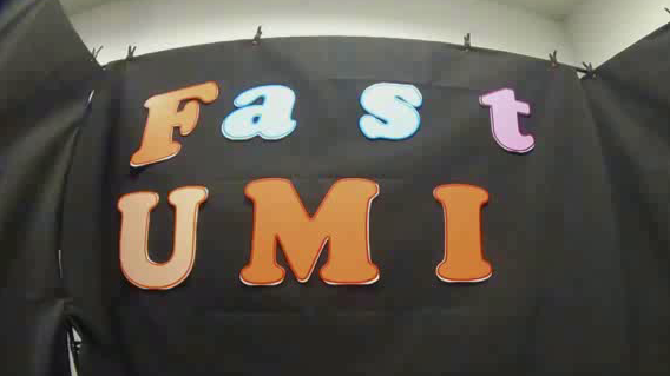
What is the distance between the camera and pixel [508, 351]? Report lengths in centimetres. 96.5
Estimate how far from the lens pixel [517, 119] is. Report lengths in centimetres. 130.5
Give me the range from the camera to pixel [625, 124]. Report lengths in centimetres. 116.8
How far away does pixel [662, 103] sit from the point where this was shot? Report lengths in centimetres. 98.9
